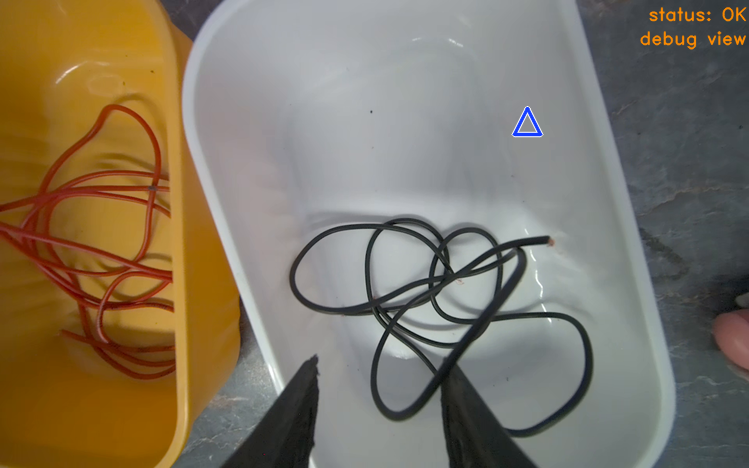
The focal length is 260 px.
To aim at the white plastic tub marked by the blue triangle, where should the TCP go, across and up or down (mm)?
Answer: right 79 millimetres, then up 71 millimetres
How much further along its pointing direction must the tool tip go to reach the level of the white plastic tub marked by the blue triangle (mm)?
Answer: 82 millimetres
